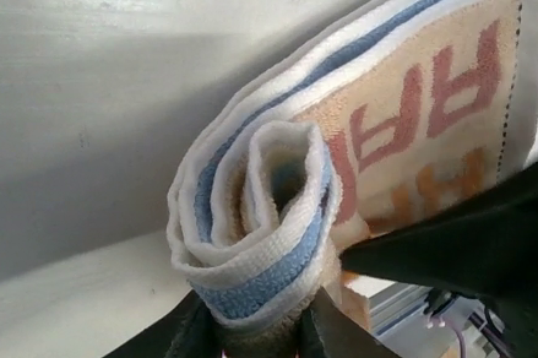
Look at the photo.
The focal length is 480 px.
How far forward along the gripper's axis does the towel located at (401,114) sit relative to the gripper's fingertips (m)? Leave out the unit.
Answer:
0.056
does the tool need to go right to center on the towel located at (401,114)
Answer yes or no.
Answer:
yes
